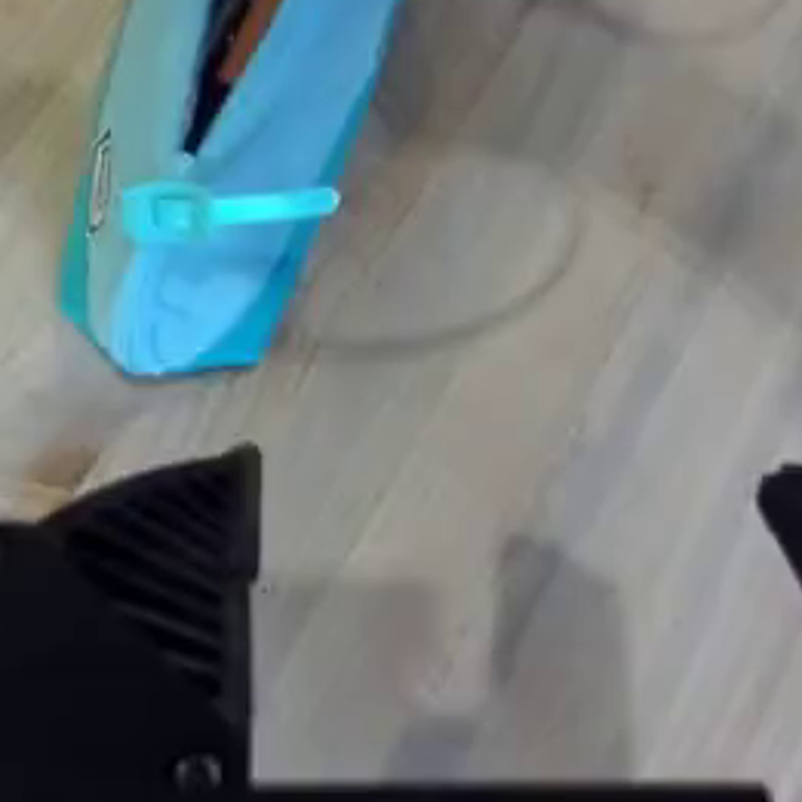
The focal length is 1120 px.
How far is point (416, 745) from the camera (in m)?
0.375
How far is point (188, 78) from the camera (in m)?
0.327
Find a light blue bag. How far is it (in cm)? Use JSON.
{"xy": [192, 225], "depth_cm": 31.3}
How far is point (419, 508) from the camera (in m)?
0.395
